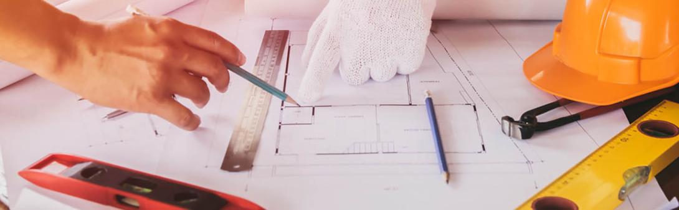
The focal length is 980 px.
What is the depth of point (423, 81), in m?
1.083
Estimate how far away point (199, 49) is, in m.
0.962
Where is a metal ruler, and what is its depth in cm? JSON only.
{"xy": [255, 104], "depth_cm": 105.1}
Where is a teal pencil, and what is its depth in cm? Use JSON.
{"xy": [261, 83], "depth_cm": 98.8}
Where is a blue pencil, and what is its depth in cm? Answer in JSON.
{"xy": [436, 136], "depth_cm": 97.6}
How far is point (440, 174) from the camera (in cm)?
93.9
